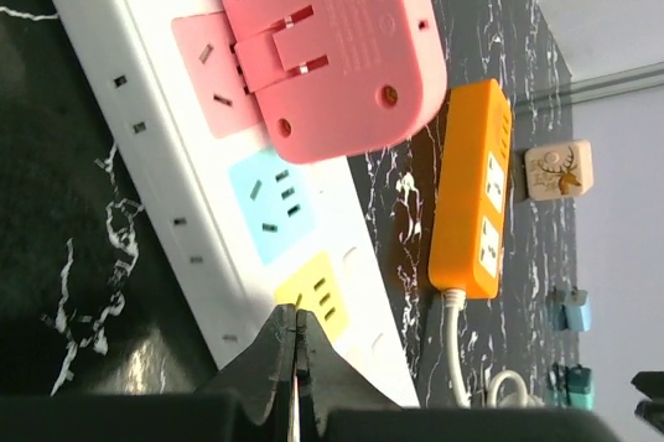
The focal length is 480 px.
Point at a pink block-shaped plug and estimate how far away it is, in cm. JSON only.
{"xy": [327, 47], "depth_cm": 12.5}
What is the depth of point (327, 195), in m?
0.181
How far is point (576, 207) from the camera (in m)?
0.789
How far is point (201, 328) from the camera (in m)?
0.164
